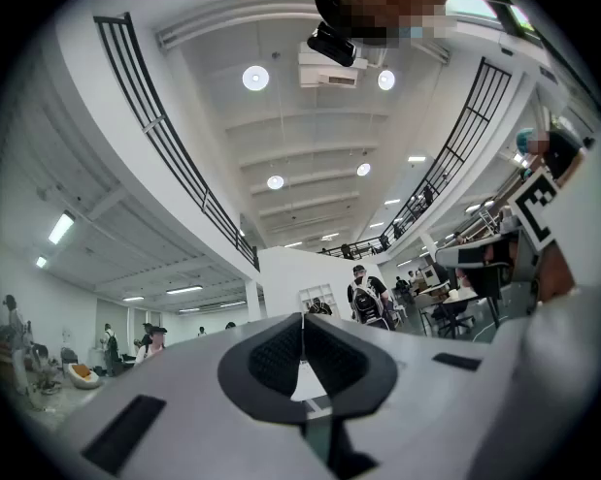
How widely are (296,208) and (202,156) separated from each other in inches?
211.95

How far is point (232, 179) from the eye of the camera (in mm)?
4388

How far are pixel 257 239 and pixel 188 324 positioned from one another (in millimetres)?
5859

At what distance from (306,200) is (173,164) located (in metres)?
6.612

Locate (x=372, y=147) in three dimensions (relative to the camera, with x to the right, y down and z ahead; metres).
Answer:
(3.182, -4.118, 5.530)

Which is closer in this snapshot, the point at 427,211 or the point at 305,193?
the point at 427,211

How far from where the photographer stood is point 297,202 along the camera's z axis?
7.775 metres

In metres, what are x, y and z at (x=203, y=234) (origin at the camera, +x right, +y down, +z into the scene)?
(-1.506, -0.093, 2.045)

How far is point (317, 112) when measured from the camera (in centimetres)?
382.7

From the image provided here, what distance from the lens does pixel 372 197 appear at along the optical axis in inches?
300.80

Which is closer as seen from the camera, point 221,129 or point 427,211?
point 221,129

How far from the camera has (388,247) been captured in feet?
22.957

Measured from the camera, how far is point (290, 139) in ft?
15.403

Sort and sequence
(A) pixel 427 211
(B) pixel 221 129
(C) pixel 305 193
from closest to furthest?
(B) pixel 221 129, (A) pixel 427 211, (C) pixel 305 193

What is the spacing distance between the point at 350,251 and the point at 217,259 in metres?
6.364

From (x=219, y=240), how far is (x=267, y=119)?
4128 mm

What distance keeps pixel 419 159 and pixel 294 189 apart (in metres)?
6.468

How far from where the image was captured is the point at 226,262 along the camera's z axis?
2.675 meters

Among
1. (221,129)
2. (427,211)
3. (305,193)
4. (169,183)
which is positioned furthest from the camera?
(305,193)

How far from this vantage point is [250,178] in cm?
582.2

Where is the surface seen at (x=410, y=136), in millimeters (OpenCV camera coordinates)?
(4207, -4023, 4165)

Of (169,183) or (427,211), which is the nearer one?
(169,183)

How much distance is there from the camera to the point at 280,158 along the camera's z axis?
210.89 inches
